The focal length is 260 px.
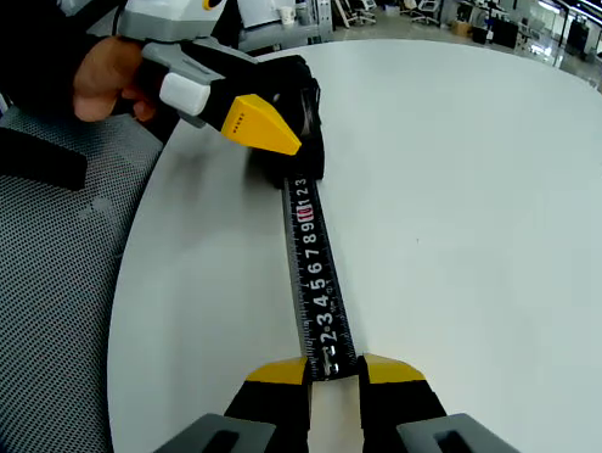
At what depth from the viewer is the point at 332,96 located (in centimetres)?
27.9

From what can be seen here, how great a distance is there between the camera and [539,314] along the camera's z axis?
4.09 inches

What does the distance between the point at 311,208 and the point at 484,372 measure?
14.4 cm

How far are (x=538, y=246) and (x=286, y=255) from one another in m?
0.185

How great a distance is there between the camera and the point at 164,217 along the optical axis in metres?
0.210

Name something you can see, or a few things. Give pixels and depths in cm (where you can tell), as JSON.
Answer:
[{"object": "numbered blade", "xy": [315, 287], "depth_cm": 13.4}, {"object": "mesh chair seat", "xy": [15, 303]}, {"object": "case", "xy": [296, 111], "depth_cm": 16.0}]

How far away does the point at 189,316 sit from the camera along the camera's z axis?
152 millimetres

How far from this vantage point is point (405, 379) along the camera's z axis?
0.075 meters

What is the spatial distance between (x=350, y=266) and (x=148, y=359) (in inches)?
5.99

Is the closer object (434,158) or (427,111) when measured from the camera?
(434,158)

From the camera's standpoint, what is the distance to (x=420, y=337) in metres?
0.119

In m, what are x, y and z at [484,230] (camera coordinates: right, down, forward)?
(0.127, 0.002, 0.147)

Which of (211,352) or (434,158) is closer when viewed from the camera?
(211,352)

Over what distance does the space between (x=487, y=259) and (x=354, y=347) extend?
0.336 ft

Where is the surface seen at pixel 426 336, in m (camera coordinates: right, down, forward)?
(0.067, 0.060, 0.119)

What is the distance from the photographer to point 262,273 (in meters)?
0.161

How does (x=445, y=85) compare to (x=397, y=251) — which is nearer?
(x=397, y=251)

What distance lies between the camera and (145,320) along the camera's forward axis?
15.5 cm
